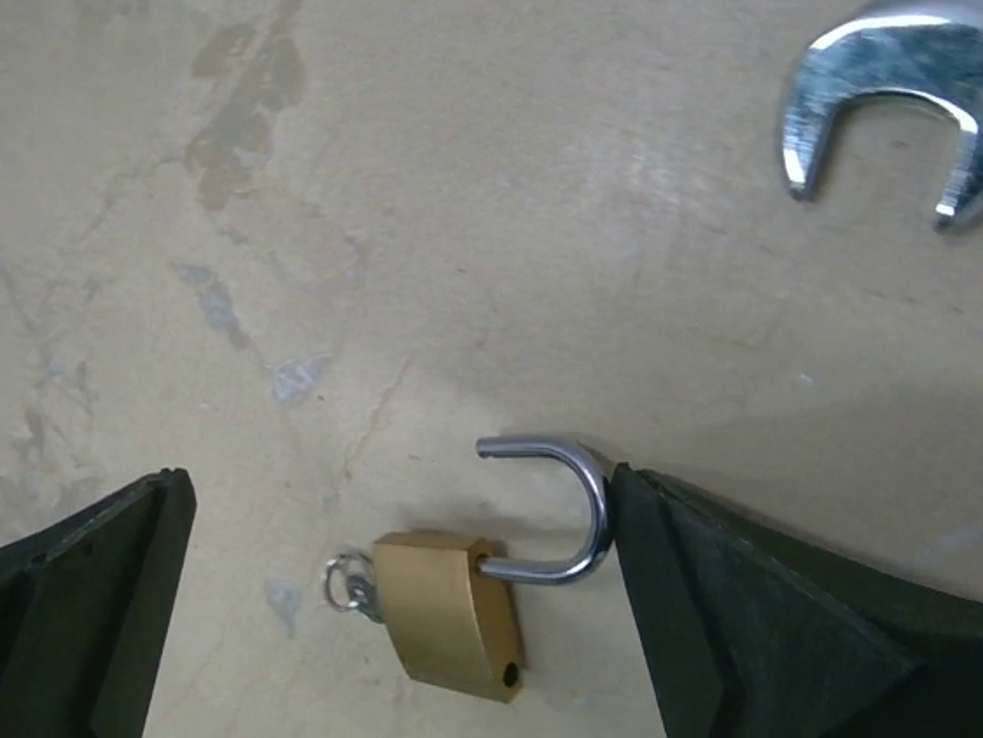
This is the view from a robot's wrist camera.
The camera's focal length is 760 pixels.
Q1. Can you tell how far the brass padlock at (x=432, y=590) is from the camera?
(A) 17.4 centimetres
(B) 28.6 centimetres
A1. (A)

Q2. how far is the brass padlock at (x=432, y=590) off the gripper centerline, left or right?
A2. right by 0.7 centimetres

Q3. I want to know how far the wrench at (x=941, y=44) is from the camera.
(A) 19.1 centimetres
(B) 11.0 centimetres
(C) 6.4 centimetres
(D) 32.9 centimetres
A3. (B)

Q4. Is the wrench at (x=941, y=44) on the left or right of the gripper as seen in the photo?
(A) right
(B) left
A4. (A)

